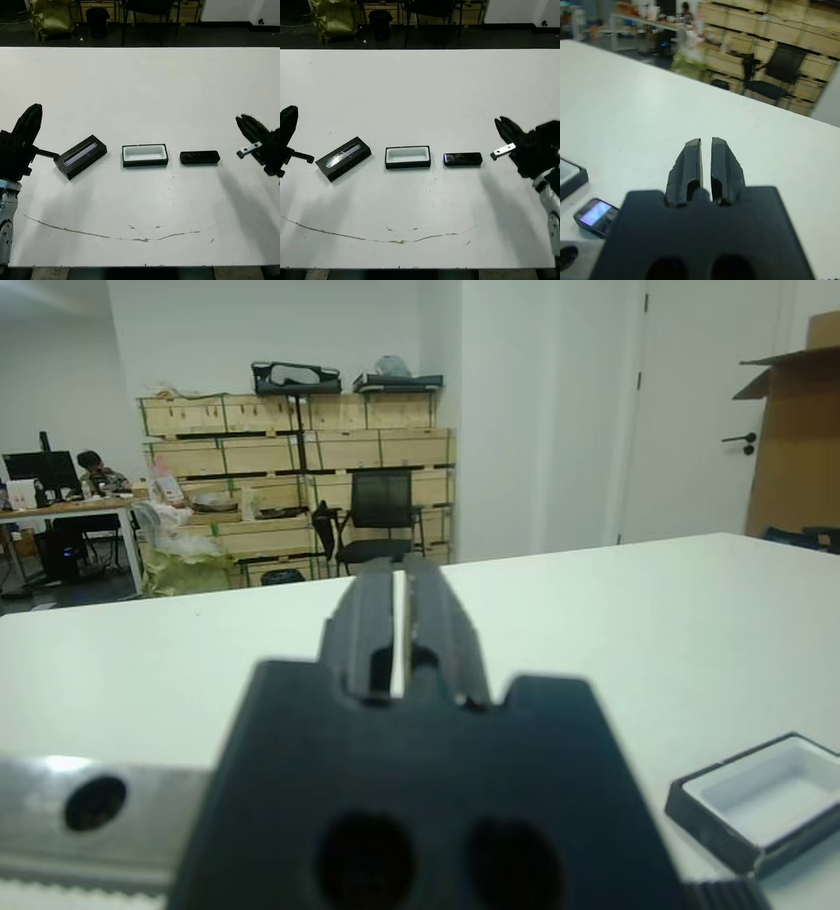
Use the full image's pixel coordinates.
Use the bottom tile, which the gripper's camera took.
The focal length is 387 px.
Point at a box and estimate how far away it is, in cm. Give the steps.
Position in the image: (769, 799)
Edges: (740, 753), (785, 862)
Apparent size = sqrt((785 - 740)^2 + (862 - 753)^2) = 118 px
Real size: about 5.8 cm
Depth = focal length * real size / apparent size = 387 * 5.8 / 118 = 19.0 cm
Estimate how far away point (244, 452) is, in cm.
280.6
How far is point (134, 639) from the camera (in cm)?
46.5
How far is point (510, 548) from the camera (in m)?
3.035
